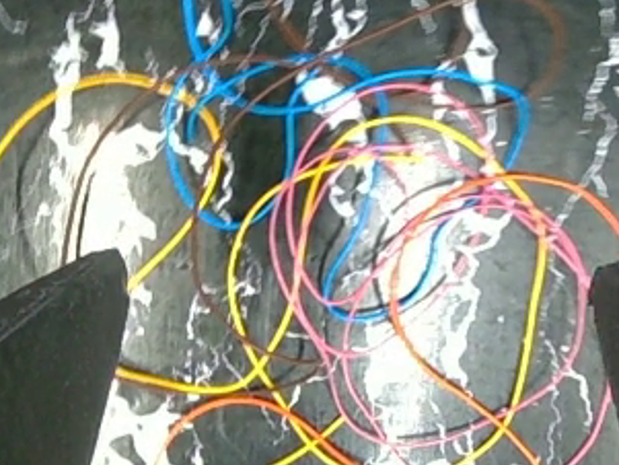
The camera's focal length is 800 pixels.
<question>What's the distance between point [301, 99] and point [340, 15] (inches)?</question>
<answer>roughly 1.4 inches</answer>
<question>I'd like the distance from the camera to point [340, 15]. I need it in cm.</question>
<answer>30.8 centimeters or so.</answer>
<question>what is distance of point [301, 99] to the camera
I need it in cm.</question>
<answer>About 31.1 centimeters from the camera.</answer>
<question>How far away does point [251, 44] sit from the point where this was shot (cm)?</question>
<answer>30.7 centimeters.</answer>
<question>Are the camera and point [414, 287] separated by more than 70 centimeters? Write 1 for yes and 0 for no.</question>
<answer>0</answer>
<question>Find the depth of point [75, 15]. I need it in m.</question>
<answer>0.302 meters, roughly.</answer>
